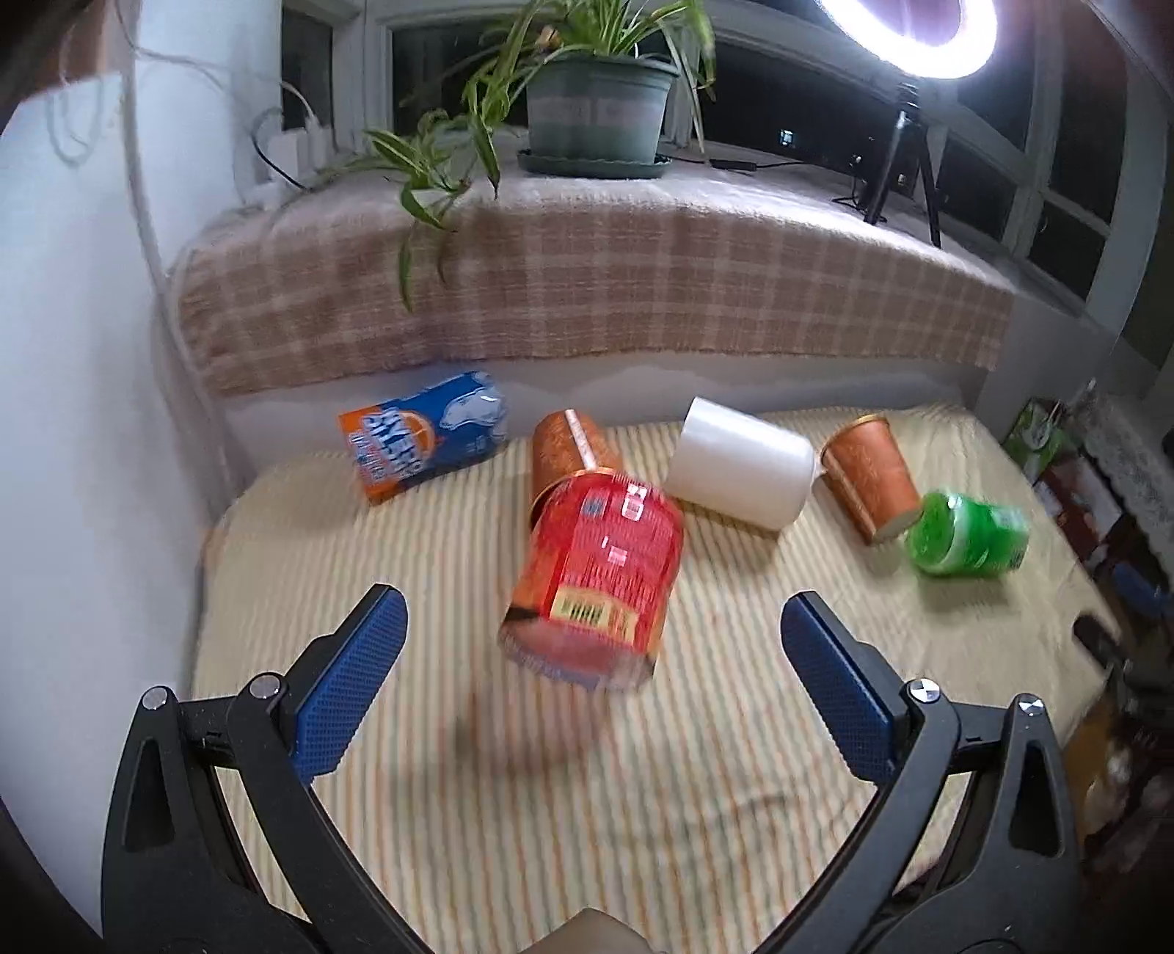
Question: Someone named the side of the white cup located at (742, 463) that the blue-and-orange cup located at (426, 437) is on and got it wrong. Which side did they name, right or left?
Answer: Right

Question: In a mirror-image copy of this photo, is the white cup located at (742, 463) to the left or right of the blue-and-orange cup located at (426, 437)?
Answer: Left

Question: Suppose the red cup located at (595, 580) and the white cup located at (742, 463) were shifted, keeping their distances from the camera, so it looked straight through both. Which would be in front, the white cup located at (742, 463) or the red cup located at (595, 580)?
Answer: The red cup

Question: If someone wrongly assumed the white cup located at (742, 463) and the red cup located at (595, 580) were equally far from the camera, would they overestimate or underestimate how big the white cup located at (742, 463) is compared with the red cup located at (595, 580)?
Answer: Underestimate

